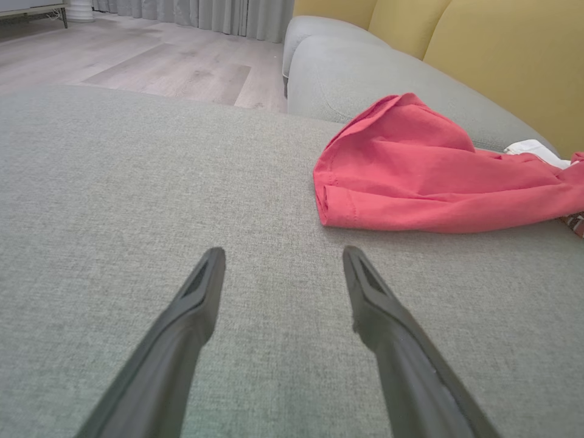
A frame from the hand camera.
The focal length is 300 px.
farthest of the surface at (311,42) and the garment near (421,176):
the surface at (311,42)
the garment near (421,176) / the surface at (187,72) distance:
186.0 cm
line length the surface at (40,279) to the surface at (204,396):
10.0 cm
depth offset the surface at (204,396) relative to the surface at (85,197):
-7.1 cm
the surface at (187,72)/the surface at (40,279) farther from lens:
the surface at (187,72)
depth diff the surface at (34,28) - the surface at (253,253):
180.1 cm
